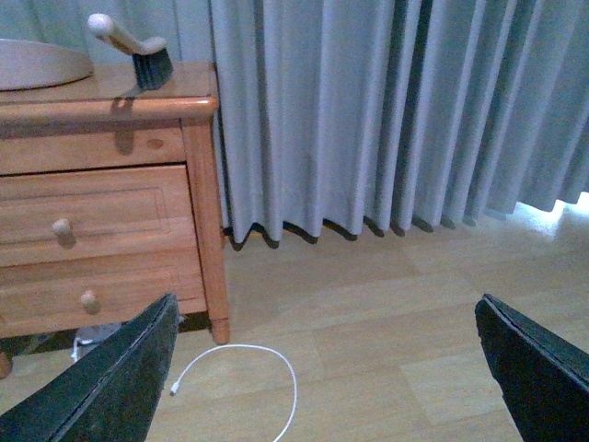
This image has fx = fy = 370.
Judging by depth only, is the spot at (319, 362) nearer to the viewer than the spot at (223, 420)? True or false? False.
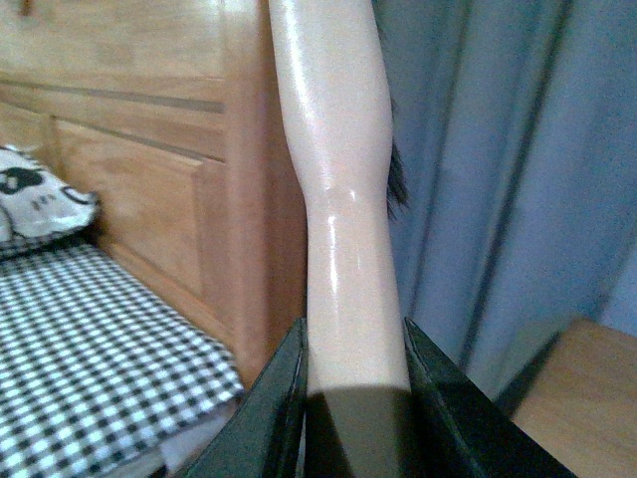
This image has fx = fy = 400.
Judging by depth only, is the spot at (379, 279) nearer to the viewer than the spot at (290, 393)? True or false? False.
